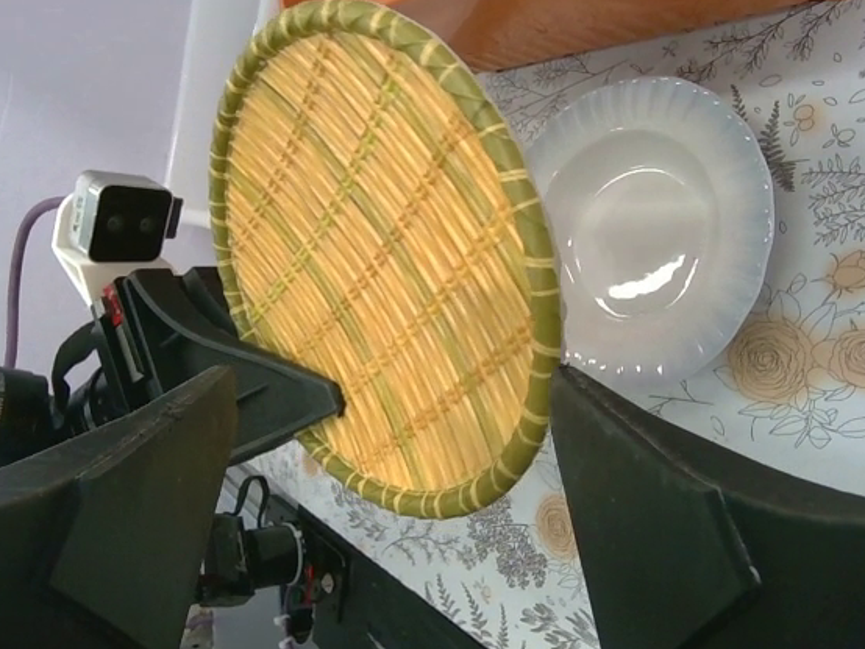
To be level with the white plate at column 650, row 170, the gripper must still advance 204 mm.
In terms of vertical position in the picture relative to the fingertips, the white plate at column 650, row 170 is further up.
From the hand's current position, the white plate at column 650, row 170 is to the right.
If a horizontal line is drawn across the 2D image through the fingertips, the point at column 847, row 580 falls below it.
